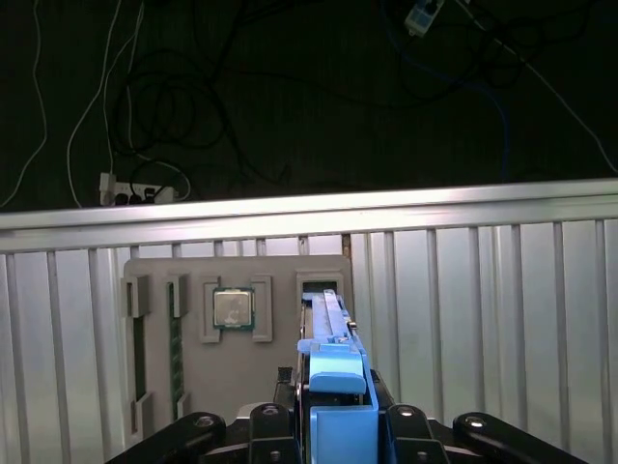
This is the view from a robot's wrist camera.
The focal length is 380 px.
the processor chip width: 3.5 cm
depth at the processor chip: 33.9 cm
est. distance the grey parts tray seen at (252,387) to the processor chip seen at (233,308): 7.8 cm
